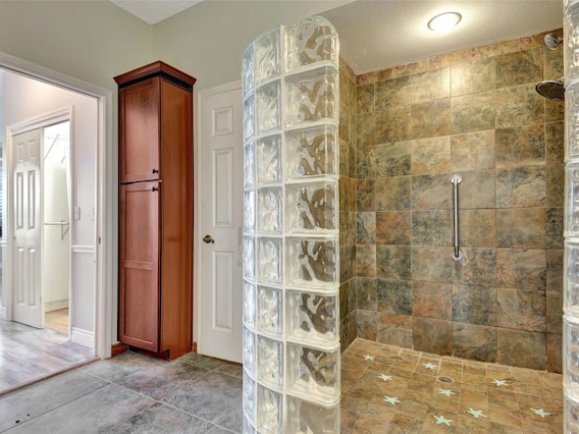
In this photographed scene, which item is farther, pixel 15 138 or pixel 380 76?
pixel 15 138

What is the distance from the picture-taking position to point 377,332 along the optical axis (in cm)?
273

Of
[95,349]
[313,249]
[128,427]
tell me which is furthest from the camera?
[95,349]

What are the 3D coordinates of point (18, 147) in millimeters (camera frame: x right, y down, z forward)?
(-2957, -764, 3329)

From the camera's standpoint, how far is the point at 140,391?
1967 mm

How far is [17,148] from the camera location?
334cm

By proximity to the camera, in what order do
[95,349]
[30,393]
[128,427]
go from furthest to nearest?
[95,349], [30,393], [128,427]

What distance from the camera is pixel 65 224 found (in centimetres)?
376

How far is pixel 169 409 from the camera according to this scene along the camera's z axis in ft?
5.85

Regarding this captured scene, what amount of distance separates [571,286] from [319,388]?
0.90 metres

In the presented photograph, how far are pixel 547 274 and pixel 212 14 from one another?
325 centimetres

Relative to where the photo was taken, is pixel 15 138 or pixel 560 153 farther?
pixel 15 138

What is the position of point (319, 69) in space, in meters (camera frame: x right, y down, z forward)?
(0.12, -0.57, 1.19)

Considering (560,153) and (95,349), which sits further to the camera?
(95,349)

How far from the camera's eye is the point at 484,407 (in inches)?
69.7

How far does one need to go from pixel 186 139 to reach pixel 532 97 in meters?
2.65

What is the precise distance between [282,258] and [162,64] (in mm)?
1973

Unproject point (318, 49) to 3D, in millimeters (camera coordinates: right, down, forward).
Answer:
(115, -663, 1207)

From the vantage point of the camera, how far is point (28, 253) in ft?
10.7

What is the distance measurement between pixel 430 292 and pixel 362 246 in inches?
26.5

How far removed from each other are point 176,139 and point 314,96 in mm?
1662

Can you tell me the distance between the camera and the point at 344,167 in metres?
2.52

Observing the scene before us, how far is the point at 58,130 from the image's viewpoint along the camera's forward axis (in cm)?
353
